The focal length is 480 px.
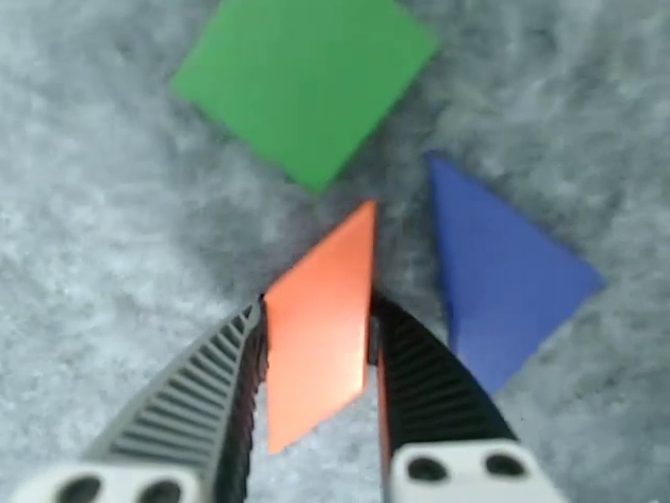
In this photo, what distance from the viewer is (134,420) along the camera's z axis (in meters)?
0.086

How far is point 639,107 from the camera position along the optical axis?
0.102 metres

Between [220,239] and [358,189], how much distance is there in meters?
0.034

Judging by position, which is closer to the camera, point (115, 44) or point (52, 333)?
point (115, 44)

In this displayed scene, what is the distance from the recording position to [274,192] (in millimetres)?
107

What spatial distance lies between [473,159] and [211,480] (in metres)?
0.081

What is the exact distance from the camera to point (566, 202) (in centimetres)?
11.0

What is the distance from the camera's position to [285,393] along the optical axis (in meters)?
0.124

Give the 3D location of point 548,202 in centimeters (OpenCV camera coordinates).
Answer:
(4.9, -1.1, 11.0)

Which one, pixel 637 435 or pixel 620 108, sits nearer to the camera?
pixel 620 108

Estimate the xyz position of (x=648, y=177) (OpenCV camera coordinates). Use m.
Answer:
(0.071, -0.017, 0.108)

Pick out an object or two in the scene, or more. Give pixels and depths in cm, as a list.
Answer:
- green square (303, 77): 8.8 cm
- dark blue triangle (499, 276): 10.6 cm
- orange parallelogram (319, 325): 11.5 cm

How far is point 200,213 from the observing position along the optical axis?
10.8 cm

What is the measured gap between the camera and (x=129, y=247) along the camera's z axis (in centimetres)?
11.1

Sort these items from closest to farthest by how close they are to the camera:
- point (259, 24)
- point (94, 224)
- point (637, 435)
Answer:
point (259, 24) → point (94, 224) → point (637, 435)

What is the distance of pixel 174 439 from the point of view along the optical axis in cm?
8.2

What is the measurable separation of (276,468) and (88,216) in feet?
0.297
